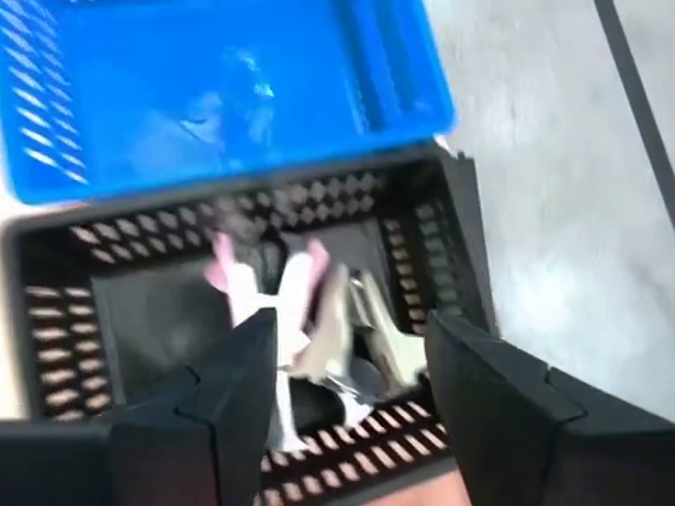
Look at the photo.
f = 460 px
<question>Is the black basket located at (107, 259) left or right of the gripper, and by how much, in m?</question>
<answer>0.088 metres to the left, more or less.</answer>
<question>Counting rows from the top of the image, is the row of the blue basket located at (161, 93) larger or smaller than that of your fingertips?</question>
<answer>The row number is smaller for the blue basket located at (161, 93).</answer>
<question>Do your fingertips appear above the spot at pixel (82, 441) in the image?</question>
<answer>Yes.</answer>
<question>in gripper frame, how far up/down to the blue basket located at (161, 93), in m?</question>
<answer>It's 0.051 metres up in the gripper's frame.</answer>
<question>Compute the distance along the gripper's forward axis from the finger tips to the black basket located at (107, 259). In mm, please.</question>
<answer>The black basket located at (107, 259): 64 millimetres.</answer>
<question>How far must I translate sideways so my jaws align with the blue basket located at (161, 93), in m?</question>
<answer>0.078 metres to the left or so.</answer>
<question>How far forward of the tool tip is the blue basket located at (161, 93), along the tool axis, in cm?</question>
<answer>Approx. 11.7 centimetres.</answer>
